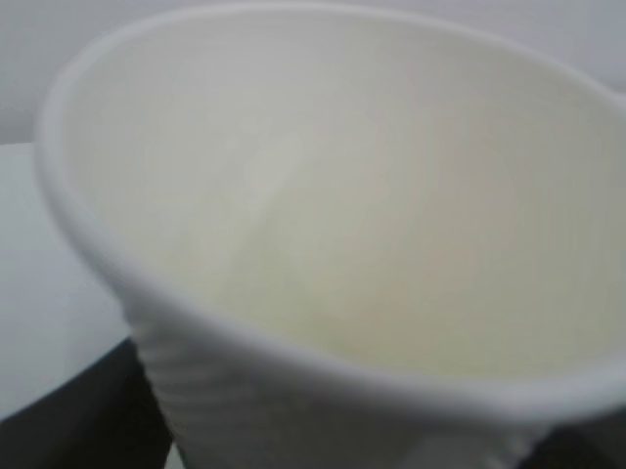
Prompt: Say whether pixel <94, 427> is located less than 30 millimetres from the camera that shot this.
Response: Nope

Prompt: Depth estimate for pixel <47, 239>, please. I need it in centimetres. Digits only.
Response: 19.8

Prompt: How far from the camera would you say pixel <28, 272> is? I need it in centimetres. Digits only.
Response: 18.5

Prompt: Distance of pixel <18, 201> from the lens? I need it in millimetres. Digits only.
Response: 215

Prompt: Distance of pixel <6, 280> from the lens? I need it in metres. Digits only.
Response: 0.180

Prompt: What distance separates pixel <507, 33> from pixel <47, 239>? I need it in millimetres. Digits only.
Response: 314

